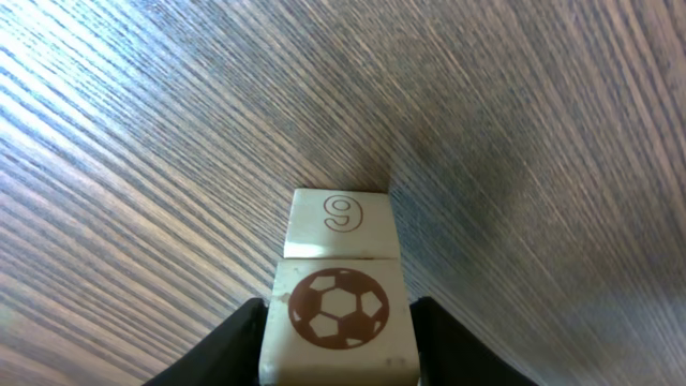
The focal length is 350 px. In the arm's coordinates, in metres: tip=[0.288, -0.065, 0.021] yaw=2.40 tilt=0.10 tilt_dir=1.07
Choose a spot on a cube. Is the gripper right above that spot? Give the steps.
Cube: at (339, 332)
Where the gripper would land: (339, 237)
Offset right in the image ≈ -0.001 m
Offset up in the image ≈ 0.020 m (measured parallel to the ground, though from here the point appears below the landing spot)
Image right, in the arm's axes = (cos(yaw), sin(yaw)) = (cos(2.40), sin(2.40)) = (-0.737, 0.675)
Image up, in the arm's axes = (-sin(yaw), cos(yaw)) = (-0.675, -0.737)
Move = offset right * image right + offset up * image up = -0.001 * (-0.737, 0.675) + 0.020 * (-0.675, -0.737) = (-0.013, -0.015) m
New position = tip + move = (0.288, -0.065) + (-0.013, -0.015) = (0.275, -0.080) m
Distance to move = sqrt((-0.013)^2 + (-0.015)^2) = 0.01985 m
Lined up (within 0.02 m)? 0.01985 < 0.02, so yes
